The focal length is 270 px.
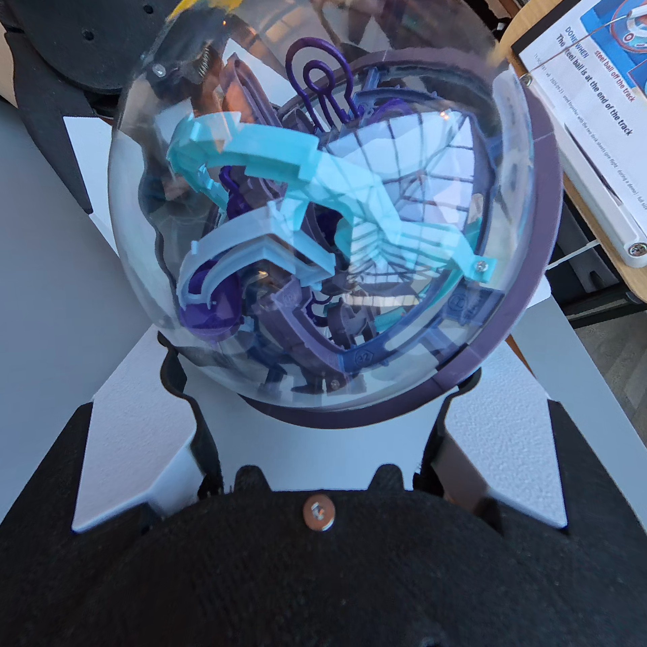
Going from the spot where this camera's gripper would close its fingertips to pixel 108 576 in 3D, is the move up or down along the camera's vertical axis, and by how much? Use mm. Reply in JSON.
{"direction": "down", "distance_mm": 53}

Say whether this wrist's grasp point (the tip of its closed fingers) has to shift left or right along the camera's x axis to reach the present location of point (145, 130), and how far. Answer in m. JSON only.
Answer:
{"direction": "left", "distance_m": 0.055}

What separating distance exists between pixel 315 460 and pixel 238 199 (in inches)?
7.27

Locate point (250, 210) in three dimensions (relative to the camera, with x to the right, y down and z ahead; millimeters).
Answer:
(-22, -34, 80)

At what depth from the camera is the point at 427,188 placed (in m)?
0.076

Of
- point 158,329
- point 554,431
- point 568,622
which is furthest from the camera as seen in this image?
point 158,329

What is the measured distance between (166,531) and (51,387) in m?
0.168

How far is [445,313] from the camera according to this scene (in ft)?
0.268

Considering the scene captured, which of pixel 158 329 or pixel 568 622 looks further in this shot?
pixel 158 329

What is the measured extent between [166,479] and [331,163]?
0.278ft

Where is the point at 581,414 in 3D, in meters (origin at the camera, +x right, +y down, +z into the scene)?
(0.343, 0.120, 0.360)

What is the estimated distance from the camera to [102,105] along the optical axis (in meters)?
0.130

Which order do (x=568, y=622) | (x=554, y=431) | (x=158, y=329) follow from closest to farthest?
(x=568, y=622), (x=554, y=431), (x=158, y=329)

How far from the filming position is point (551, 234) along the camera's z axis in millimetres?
80

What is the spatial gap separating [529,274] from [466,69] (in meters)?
0.064

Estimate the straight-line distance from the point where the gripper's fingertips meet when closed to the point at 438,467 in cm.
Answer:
10.2

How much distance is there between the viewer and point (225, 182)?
8.0 centimetres

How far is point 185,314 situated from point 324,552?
7.7 centimetres

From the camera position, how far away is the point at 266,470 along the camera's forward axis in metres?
0.186

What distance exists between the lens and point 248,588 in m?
0.041

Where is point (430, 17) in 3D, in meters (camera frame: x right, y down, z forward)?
(0.033, -0.095, 0.084)

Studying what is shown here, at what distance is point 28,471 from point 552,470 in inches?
8.80

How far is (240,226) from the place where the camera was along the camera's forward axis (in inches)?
2.93

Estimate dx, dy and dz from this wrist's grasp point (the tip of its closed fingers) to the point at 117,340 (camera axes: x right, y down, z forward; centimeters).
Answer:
(-13.2, 2.4, 2.3)

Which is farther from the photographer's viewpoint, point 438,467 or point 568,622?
point 438,467

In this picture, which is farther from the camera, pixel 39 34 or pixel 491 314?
pixel 39 34

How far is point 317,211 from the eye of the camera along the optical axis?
0.263 ft
